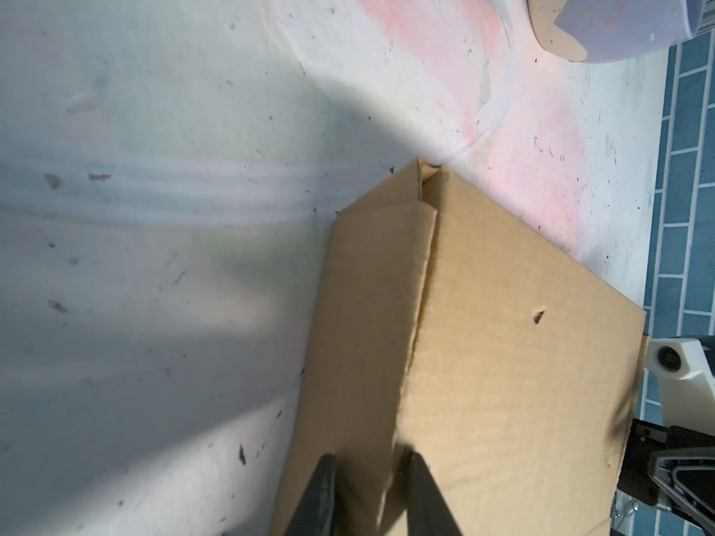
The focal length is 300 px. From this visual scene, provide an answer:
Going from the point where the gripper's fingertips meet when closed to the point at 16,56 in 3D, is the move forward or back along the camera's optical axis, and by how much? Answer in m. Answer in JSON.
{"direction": "back", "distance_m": 0.020}

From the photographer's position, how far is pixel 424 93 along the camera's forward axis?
0.487 feet

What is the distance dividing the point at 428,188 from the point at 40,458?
0.402 ft

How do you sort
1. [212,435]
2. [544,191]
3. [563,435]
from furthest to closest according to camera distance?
1. [544,191]
2. [563,435]
3. [212,435]

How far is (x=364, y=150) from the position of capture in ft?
0.423

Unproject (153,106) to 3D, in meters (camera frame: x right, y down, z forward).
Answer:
(-0.055, -0.041, 0.087)

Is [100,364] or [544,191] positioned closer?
[100,364]

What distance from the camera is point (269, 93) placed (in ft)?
0.343

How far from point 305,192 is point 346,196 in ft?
0.060

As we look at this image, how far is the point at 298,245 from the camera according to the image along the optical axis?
0.372 feet

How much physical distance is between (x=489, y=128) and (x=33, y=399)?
0.223 m

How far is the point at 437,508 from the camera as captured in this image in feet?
0.214

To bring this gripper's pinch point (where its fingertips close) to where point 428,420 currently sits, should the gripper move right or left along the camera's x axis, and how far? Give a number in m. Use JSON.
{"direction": "right", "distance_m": 0.018}

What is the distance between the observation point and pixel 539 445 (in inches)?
5.43

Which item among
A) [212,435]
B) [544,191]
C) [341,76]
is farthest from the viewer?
[544,191]

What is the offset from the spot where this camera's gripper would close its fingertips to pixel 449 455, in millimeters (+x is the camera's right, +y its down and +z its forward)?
(27, 2, 3)

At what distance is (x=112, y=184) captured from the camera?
0.082 meters

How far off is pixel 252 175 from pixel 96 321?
0.058 meters

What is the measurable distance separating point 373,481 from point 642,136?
22.94 inches

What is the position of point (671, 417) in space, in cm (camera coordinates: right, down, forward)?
(27.1, 12.0, 23.9)

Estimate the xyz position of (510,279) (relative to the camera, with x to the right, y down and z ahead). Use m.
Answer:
(0.060, 0.005, 0.114)

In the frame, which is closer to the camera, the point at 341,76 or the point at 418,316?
the point at 418,316

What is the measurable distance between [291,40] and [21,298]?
0.103 m

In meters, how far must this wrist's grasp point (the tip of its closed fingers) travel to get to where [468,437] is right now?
0.036

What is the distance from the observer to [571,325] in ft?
0.506

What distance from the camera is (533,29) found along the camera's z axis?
0.211 m

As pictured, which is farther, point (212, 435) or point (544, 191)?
point (544, 191)
